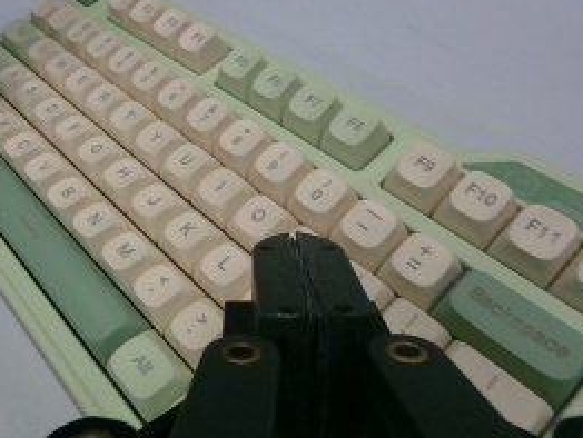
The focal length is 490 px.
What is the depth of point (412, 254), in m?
0.14
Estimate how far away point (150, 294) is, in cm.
14.5
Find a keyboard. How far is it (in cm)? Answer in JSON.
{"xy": [121, 141], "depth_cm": 19.1}
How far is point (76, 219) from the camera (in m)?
0.17
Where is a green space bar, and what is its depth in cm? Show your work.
Position in the image: (99, 312)
Endpoints: (24, 265), (64, 232)
Size in pixels = sqrt((64 - 24)^2 + (265 - 232)^2) = 52 px
Physical size: about 1.7 cm
Distance from the camera = focal length * physical size / size in pixels = 490 * 1.7 / 52 = 16.0 cm
